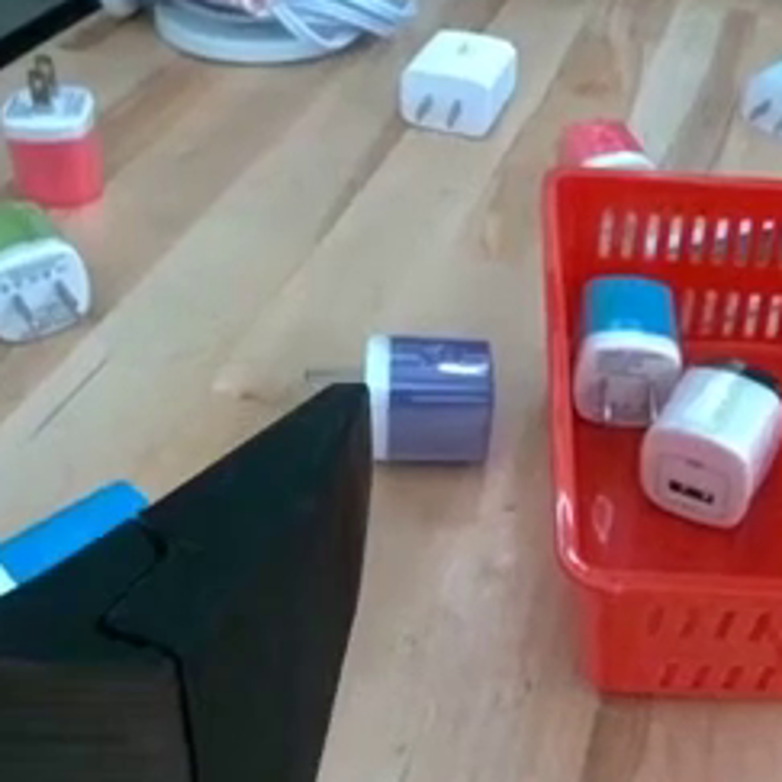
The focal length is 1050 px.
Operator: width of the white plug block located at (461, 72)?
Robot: around 4.6 cm
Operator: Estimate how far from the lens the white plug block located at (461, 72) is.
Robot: around 43.8 cm
